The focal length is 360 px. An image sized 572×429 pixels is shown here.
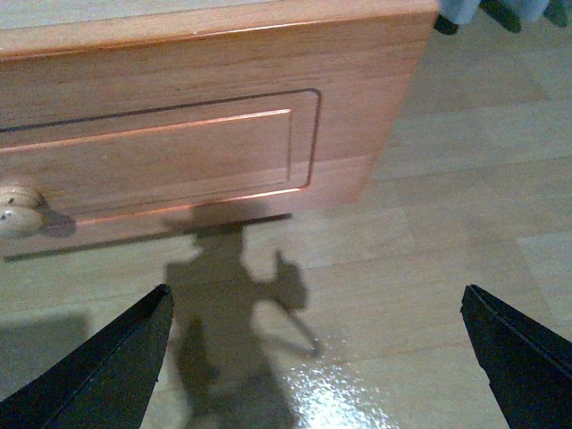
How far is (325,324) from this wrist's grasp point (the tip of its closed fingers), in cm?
40.1

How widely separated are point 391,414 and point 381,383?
0.035 meters

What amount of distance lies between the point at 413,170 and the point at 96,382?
1.962 feet

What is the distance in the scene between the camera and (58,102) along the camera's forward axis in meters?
0.135

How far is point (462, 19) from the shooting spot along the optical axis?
71.3 centimetres

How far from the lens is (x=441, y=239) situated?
1.762 ft

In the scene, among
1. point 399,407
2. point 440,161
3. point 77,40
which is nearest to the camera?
point 77,40

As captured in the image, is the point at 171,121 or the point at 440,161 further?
the point at 440,161

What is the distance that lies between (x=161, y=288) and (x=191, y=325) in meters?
0.415

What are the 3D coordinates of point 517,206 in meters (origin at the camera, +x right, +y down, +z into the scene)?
(0.369, -0.020, 0.564)

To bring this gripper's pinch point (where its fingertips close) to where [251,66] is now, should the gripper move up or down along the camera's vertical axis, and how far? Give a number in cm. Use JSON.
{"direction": "up", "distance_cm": 8.3}

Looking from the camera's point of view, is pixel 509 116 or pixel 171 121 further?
pixel 509 116

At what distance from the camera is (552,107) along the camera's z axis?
0.658 metres

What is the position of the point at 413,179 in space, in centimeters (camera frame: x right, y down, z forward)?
(21.1, -6.6, 58.9)

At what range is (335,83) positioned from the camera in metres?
0.159

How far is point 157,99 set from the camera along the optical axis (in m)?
0.144

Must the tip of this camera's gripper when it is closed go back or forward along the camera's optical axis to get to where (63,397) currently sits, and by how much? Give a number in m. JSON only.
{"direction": "back", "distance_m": 0.039}

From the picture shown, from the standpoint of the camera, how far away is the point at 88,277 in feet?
1.703

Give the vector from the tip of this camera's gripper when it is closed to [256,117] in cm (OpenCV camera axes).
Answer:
(-2.2, -7.0, 6.7)

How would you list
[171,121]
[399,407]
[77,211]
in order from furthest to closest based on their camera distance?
[399,407]
[77,211]
[171,121]

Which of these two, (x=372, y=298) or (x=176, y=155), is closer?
(x=176, y=155)

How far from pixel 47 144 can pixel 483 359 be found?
7.19 inches

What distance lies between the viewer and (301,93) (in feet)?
0.525

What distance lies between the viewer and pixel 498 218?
0.554 metres

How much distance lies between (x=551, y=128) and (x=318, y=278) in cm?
51.5

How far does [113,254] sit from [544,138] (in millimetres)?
752

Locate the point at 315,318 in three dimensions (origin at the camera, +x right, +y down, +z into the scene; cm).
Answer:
(3.9, 13.6, 48.4)
